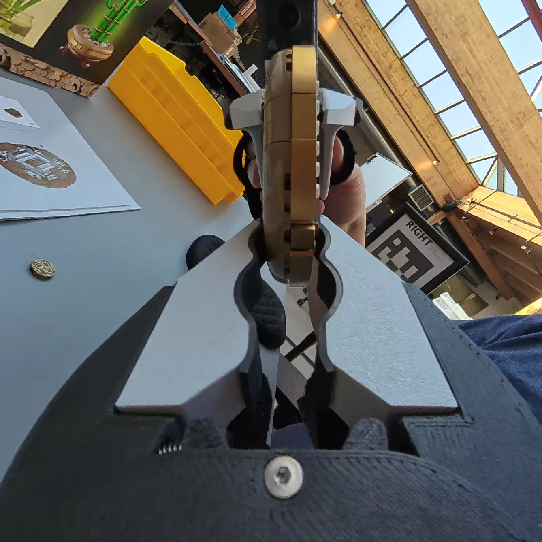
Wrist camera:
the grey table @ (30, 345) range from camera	21.4 cm
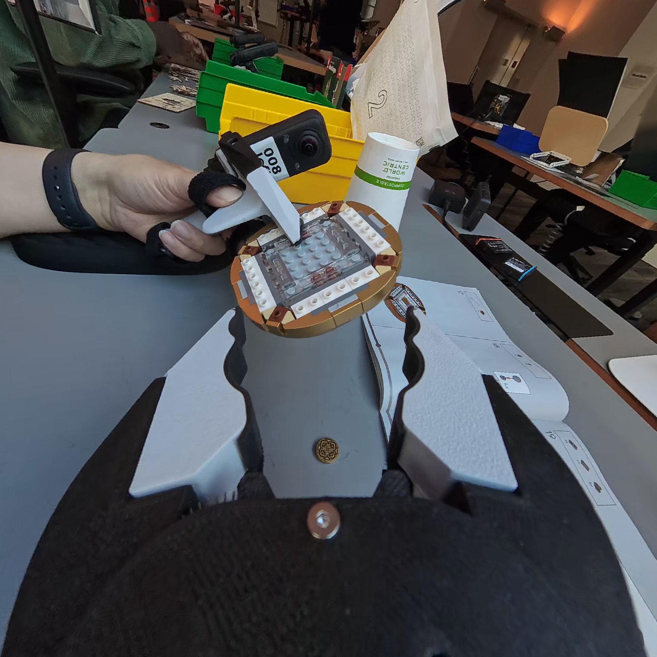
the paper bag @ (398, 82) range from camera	42.4 cm
